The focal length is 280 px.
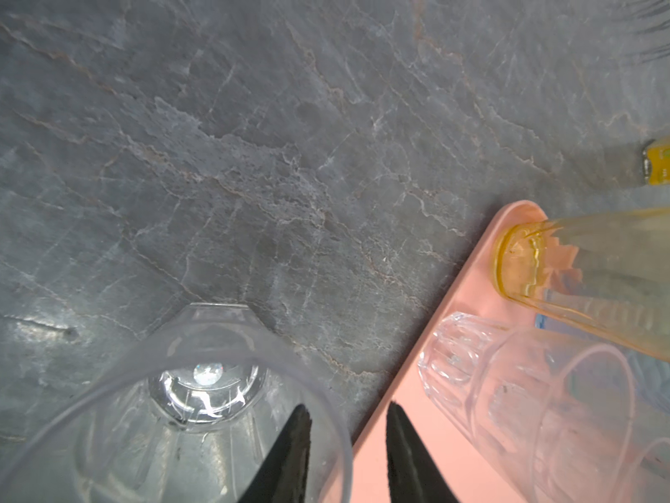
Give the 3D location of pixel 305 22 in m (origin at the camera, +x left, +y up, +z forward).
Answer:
(0.016, 0.117, 0.156)

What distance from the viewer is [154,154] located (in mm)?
137

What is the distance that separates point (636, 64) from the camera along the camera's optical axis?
271 mm

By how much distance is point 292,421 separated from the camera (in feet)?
0.27

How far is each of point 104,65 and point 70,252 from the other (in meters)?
0.08

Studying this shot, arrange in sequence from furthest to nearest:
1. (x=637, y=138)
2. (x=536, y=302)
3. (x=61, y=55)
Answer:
(x=637, y=138), (x=536, y=302), (x=61, y=55)

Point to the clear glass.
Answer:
[206, 378]

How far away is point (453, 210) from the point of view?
0.20 meters

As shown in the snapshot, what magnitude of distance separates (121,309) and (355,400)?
14.2 cm

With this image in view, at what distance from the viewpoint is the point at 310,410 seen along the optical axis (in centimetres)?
17.5

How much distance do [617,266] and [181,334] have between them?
22.4 cm

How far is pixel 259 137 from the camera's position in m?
0.15

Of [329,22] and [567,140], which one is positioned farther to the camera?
[567,140]

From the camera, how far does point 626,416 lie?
5.53 inches

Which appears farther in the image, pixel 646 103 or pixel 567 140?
pixel 646 103

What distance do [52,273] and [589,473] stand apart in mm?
279

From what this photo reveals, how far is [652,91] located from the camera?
0.29m

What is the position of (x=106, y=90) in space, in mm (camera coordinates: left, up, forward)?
(99, 66, 130)
